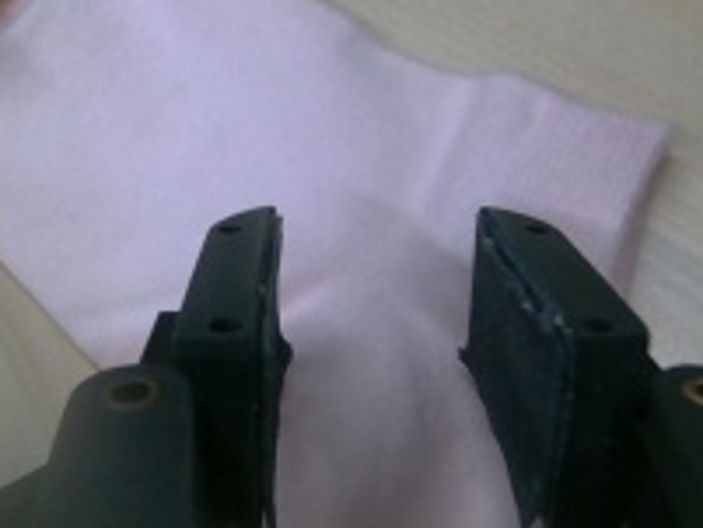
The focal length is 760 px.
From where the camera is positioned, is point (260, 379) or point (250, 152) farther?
point (250, 152)

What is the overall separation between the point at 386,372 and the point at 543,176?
40 mm

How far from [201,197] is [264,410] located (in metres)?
0.077

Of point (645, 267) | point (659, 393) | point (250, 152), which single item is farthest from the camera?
point (250, 152)

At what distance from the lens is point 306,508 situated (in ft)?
0.379

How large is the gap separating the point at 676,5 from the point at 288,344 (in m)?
0.087

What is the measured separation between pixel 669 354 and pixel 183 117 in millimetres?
99

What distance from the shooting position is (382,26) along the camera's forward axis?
146 mm

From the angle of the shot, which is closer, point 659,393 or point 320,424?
point 659,393

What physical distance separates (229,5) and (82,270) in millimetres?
65

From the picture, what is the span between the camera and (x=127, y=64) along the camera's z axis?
162 mm

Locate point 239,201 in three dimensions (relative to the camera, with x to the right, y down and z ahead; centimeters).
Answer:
(-2.1, -1.2, 14.0)

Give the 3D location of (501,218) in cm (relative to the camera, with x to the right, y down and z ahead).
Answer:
(1.8, -0.6, 9.3)

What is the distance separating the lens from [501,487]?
0.109 metres

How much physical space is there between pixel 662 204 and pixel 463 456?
1.90 inches

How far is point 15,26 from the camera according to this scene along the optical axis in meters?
0.179

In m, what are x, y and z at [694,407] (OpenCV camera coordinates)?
(0.030, 0.012, 0.068)

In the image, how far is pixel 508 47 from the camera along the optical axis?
0.445 ft

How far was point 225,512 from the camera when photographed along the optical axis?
0.251 ft

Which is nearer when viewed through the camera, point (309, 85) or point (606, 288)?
point (606, 288)

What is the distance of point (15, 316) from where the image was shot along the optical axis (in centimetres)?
14.5

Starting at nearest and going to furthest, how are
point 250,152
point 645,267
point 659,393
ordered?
1. point 659,393
2. point 645,267
3. point 250,152

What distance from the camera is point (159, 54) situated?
0.160m
